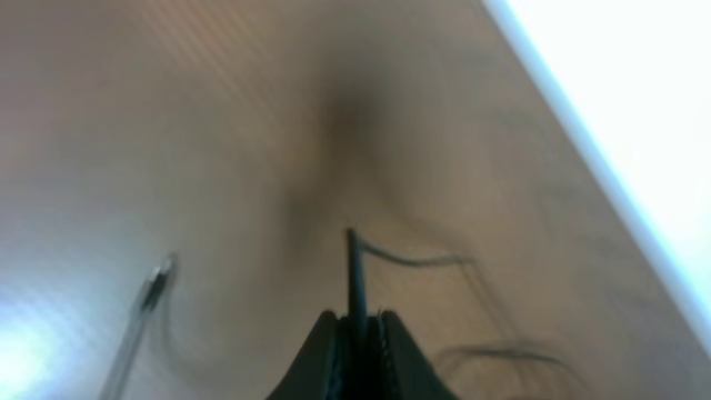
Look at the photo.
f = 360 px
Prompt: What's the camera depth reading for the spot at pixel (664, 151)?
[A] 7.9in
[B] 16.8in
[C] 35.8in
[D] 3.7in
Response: [B]

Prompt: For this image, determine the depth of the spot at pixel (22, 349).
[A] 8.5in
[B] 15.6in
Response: [A]

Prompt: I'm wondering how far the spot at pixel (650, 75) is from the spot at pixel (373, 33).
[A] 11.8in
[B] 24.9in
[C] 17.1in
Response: [A]

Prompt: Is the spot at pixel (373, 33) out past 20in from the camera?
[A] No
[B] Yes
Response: [A]

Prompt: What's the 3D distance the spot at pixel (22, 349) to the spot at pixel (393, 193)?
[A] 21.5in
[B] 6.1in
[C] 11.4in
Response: [C]

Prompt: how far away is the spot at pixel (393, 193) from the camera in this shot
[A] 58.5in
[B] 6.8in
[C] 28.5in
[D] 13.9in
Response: [D]

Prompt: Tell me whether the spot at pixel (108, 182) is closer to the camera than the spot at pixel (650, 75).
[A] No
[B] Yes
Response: [B]

